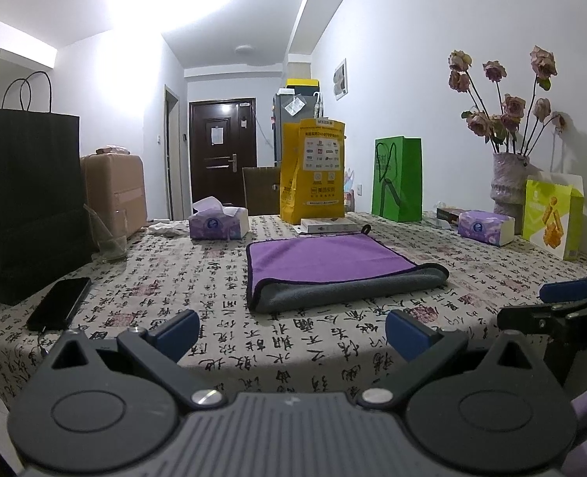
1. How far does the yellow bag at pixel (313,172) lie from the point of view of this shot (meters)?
0.814
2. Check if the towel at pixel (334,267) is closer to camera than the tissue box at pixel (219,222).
yes
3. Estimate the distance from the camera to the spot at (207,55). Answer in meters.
3.739
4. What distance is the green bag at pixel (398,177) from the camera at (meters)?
0.857
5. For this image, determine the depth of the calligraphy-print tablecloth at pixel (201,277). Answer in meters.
0.462
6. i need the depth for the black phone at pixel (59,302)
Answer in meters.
0.318
